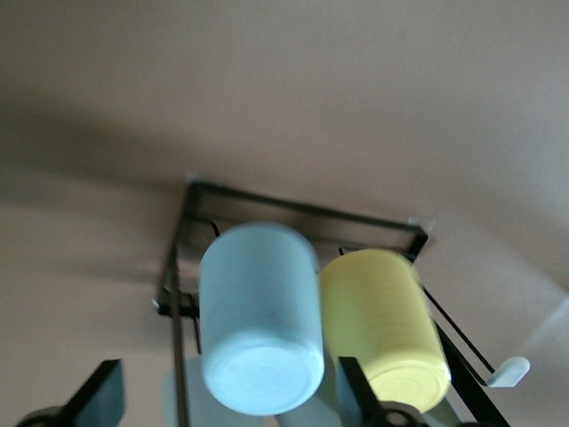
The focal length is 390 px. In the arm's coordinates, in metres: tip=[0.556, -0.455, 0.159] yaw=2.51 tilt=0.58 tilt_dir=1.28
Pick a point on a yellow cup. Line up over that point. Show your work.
Yellow cup: pixel (376, 317)
Where the gripper would land: (225, 333)
Error right in the image ~ 0.083 m
Error up in the image ~ -0.021 m (as if seen from straight overhead; perspective puts the point's pixel above the landing spot)
Image right, in the arm's axes = (cos(yaw), sin(yaw)) = (cos(2.51), sin(2.51)) = (-0.807, 0.590)
Image up, in the arm's axes = (-sin(yaw), cos(yaw)) = (-0.590, -0.807)
Move = error right * image right + error up * image up = 0.083 * (-0.807, 0.590) + (-0.021) * (-0.590, -0.807) = (-0.055, 0.066) m
Goal = tip + move = (0.556, -0.455) + (-0.055, 0.066) = (0.501, -0.389) m
Distance to move = sqrt((-0.055)**2 + 0.066**2) = 0.086 m
Lined up already (within 0.02 m)? 0.086 >= 0.02, so no
